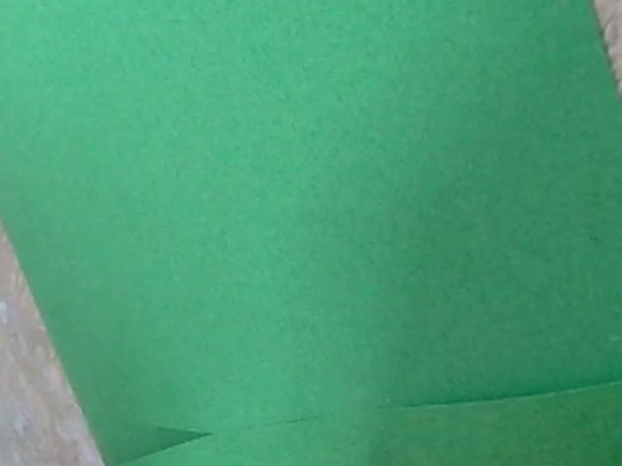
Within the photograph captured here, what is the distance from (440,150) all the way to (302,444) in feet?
0.14

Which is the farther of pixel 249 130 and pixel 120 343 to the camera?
pixel 120 343

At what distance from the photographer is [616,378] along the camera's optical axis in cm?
6.1

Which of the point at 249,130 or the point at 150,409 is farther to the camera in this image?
the point at 150,409

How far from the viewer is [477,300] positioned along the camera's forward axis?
69 mm

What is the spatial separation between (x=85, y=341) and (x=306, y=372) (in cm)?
4.9

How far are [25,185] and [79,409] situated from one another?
0.124 feet

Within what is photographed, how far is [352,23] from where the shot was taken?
0.229ft

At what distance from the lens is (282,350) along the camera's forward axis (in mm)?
91

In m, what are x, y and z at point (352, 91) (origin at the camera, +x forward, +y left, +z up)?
(0.072, -0.004, 0.012)

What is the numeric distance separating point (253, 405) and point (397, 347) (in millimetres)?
27

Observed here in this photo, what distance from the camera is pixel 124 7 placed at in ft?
0.30

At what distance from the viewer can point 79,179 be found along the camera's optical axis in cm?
10.9

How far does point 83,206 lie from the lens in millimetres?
111

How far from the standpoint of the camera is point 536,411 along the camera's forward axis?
0.07 metres

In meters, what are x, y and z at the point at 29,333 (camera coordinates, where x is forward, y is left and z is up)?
(0.137, 0.047, -0.017)

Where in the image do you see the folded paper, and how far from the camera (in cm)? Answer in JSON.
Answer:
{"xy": [274, 115], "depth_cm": 8.0}

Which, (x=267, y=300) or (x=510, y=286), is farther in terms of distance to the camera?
(x=267, y=300)
